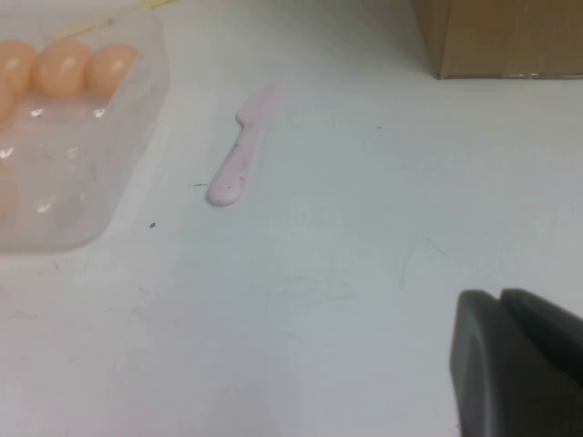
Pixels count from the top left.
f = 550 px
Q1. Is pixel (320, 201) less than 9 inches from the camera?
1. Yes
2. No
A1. 2

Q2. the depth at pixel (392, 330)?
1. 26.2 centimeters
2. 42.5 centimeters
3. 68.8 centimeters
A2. 1

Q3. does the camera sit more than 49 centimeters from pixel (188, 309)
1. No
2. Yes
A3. 1

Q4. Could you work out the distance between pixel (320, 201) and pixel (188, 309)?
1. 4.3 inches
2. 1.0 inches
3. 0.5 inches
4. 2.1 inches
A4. 1

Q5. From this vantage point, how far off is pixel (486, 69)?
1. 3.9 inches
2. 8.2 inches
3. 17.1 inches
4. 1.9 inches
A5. 3

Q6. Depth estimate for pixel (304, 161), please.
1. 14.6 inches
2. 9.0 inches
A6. 1

